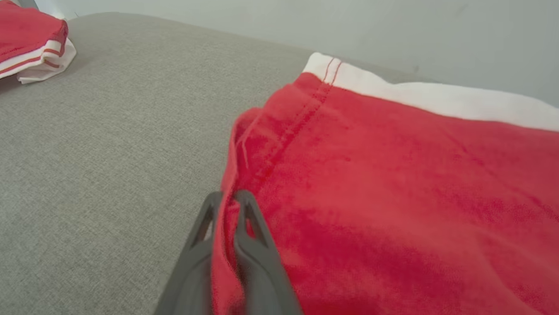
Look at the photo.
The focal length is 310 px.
> what depth is the point at (115, 85) at
Round it. Reply in plain English.
The distance between the lens and the point at (115, 85) is 0.27 m.
> Okay, how far behind the point at (194, 132) does the point at (519, 3) sit? Round it. Reply in plain English.
The offset in depth of the point at (519, 3) relative to the point at (194, 132) is 0.18 m.
> dist the point at (144, 59) to the point at (107, 306)? Round it. Reply in plain English.
A straight line from the point at (144, 59) to the point at (107, 306) would be 0.25 m long.
> I'd like the distance from the camera to the point at (107, 306). Round it. Reply in plain English.
The distance between the lens and the point at (107, 306) is 0.13 m.
> What distance is the point at (194, 19) from the camera at? Round it. Reply in plain English.
Looking through the camera, the point at (194, 19) is about 0.68 m away.
> How far does the point at (194, 132) sit from the point at (194, 19)? Round it. Reply in plain English.
The direct distance between the point at (194, 19) and the point at (194, 132) works out to 0.55 m.
